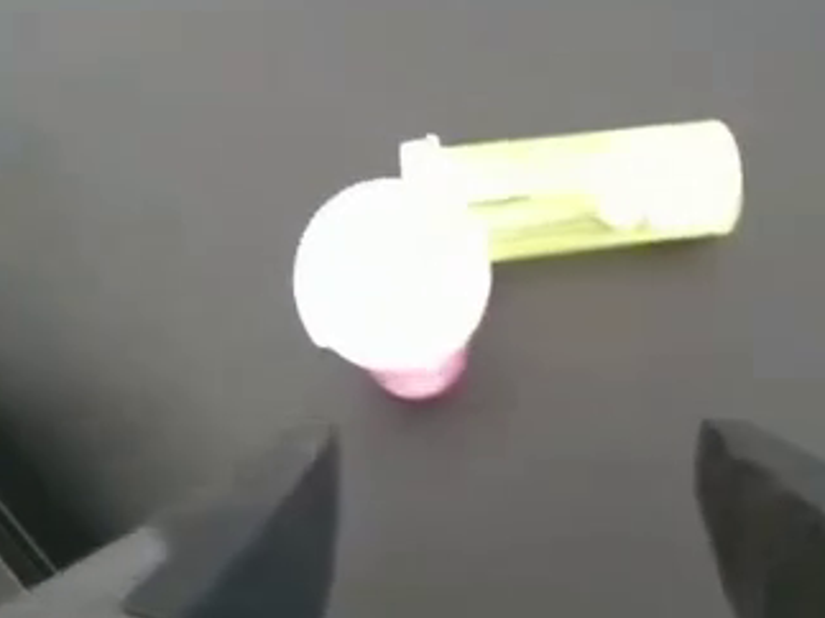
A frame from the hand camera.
If this photo were flipped top-to-bottom, which side of the yellow bottle near (x=593, y=190) would the pink bottle near (x=394, y=294) be on: right or left? Answer in JSON.
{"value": "left"}
For a person standing opposite the camera and facing it, which side of the yellow bottle near (x=593, y=190) is the pink bottle near (x=394, y=294) on from their point of view, left or right? Answer in JSON.
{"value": "right"}
